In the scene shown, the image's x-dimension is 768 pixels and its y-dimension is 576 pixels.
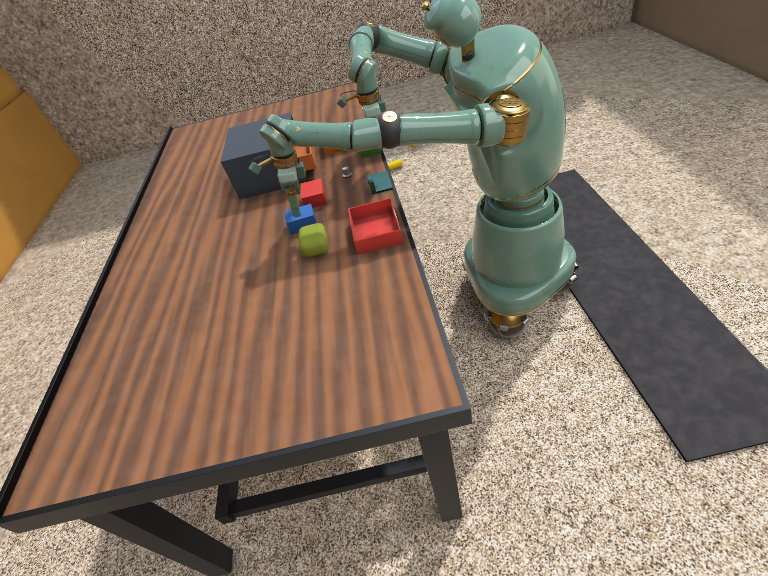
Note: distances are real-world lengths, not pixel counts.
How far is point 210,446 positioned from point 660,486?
137.0 centimetres

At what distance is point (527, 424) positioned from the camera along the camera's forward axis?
158.6 cm

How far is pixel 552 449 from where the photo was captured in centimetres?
150.8

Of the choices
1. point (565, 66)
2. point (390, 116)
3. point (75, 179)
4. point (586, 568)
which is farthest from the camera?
point (75, 179)

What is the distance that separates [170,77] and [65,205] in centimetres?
138.9

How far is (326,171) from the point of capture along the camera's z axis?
153.4cm

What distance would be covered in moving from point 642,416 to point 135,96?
4.37 m

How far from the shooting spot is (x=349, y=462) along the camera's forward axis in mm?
1610

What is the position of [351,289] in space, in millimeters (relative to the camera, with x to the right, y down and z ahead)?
(-83, 4, 1096)

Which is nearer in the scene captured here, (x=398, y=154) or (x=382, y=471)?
(x=382, y=471)

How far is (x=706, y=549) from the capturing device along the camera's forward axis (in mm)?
1240

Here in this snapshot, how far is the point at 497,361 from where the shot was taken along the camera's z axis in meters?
1.79

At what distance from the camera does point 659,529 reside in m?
1.29

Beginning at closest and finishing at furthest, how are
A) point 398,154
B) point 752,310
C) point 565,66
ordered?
point 752,310 < point 398,154 < point 565,66

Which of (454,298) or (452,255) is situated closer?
(454,298)

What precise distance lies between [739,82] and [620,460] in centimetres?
299.2

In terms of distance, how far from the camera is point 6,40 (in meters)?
3.33

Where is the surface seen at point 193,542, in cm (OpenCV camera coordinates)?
(-55.9, 74.7, 125.8)

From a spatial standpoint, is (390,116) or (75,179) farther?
(75,179)

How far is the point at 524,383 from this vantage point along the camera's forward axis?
1701 millimetres

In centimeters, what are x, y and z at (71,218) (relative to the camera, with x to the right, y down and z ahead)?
(-245.4, -54.6, 336.7)

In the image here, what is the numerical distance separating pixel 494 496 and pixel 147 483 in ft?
3.53

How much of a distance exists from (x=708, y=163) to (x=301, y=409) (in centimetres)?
269.7
